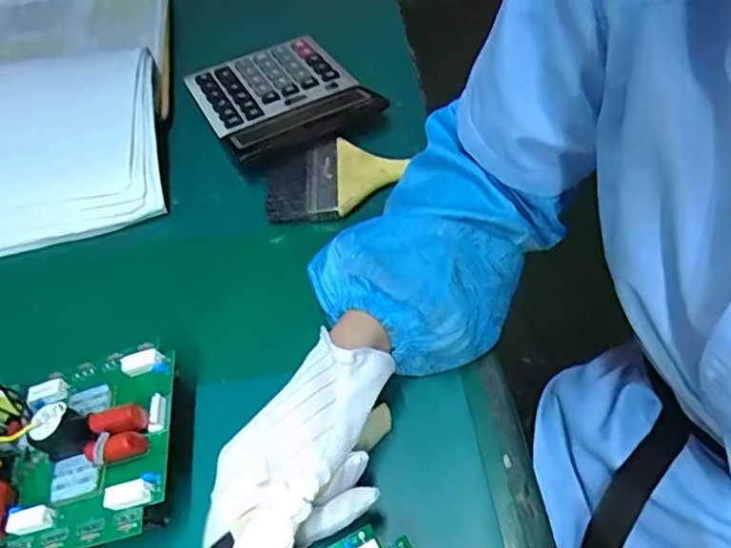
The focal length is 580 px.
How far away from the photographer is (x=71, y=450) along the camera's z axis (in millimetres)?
322

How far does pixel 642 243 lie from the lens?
272 millimetres

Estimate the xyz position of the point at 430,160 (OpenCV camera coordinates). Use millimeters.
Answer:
(47, -83, 424)

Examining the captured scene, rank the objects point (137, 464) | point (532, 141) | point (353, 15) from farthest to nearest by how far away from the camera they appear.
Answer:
point (353, 15)
point (532, 141)
point (137, 464)

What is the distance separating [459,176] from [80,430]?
0.942ft

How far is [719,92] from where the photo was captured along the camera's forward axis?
0.732 feet

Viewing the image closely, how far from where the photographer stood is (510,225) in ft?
1.305

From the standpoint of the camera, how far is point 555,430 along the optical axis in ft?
1.602

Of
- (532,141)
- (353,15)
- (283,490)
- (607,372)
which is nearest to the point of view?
(283,490)

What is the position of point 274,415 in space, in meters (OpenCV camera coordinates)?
(-0.048, 0.074, 0.306)

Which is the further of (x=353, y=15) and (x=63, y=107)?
(x=353, y=15)

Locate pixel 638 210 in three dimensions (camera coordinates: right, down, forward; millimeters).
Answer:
(124, -29, 266)

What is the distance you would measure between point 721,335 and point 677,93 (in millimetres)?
98

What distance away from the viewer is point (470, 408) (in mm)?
367

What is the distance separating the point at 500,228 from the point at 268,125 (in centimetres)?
25.1

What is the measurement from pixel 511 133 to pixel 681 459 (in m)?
0.247

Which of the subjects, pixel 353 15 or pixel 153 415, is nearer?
pixel 153 415

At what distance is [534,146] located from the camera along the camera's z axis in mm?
354

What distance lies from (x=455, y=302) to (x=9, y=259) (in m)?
0.386

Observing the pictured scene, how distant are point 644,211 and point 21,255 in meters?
0.478

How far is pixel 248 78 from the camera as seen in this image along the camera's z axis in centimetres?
59.1

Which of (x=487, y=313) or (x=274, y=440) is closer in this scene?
(x=274, y=440)

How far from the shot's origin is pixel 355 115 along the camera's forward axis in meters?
0.524
